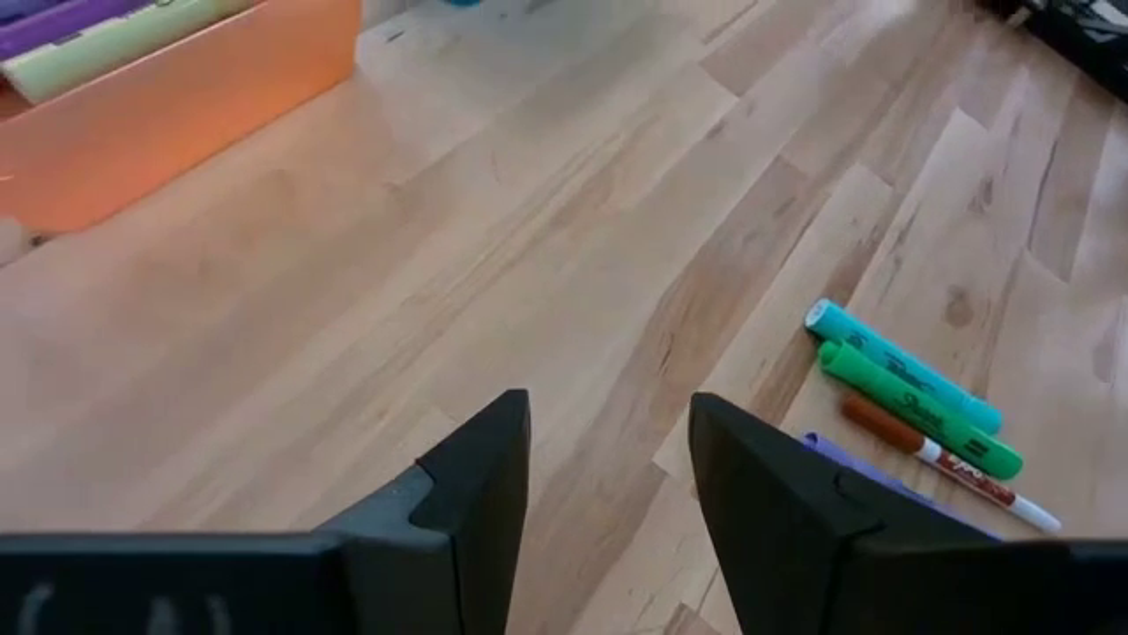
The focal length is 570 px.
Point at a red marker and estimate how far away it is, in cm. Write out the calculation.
Pixel: (864, 411)
Edges: (843, 399), (1055, 532)
Size in the image = sqrt((1055 - 843)^2 + (532 - 399)^2) = 250 px
Real size ≈ 14.0 cm
Distance = focal length * real size / size in the image = 570 * 14.0 / 250 = 31.9 cm
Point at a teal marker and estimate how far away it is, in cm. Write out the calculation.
Pixel: (832, 323)
Edges: (812, 310), (998, 431)
Size in the image = sqrt((998 - 812)^2 + (431 - 310)^2) = 222 px
Real size ≈ 12.2 cm
Distance = focal length * real size / size in the image = 570 * 12.2 / 222 = 31.3 cm
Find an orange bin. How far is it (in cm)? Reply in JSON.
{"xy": [96, 143], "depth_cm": 20.9}
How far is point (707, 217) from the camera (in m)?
0.34
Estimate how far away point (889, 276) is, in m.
0.36
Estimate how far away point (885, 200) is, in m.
0.39
